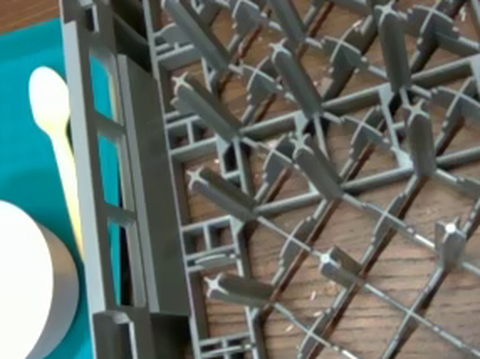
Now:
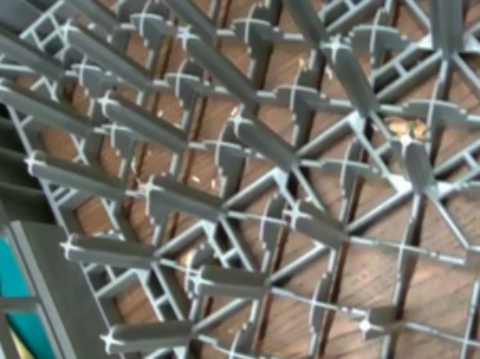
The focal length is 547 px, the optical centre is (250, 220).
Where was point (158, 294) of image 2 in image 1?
[230, 168]
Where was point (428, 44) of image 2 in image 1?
out of view
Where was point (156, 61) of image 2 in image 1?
out of view
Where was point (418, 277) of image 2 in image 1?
out of view
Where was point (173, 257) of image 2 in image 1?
[256, 139]
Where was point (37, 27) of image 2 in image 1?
out of view
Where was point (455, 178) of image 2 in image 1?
out of view
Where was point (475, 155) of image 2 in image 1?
out of view
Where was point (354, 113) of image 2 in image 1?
out of view
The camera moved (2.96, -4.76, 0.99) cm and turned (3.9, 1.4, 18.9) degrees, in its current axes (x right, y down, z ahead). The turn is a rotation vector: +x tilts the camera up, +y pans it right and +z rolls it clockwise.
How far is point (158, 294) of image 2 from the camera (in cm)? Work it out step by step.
In image 1: (230, 168)
Lens distortion: small
Without the rotation = (230, 168) rotated by (-3.9, -1.4, -18.9) degrees = (207, 216)
Parallax in y = 216 - 294 = -78 px
Pixels from centre = 216 - 220 = -4 px
Depth = (focal length * move down - pixels from centre * move ahead) / parallax = (547 * (-4.76) - (-4) * 0.99) / (-78) = (-2603.72 - (-3.96)) / (-78) = -2599.76 / (-78) = 33.3 cm
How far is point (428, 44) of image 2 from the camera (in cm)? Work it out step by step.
In image 1: out of view, so can't triangulate
Estimated depth ~ 29.4 cm
